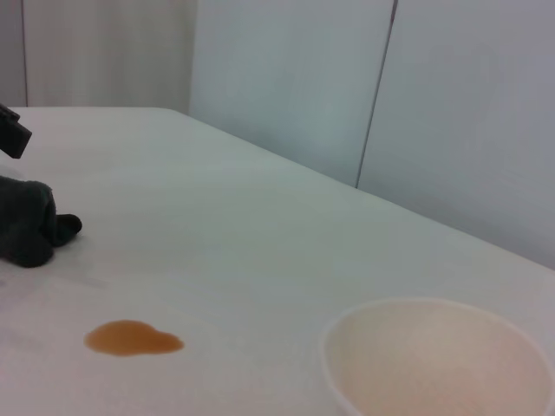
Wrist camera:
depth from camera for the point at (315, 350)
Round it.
11in.
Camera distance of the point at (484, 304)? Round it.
15in.
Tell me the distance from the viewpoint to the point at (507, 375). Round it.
12in.
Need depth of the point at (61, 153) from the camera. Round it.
22in.
